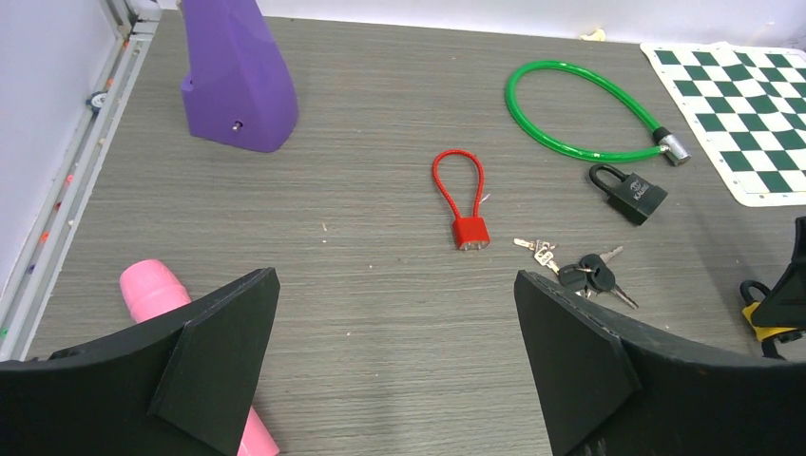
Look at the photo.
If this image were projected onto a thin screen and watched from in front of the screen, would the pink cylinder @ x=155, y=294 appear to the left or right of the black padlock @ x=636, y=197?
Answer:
left
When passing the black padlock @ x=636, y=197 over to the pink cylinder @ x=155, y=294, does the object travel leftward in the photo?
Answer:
yes
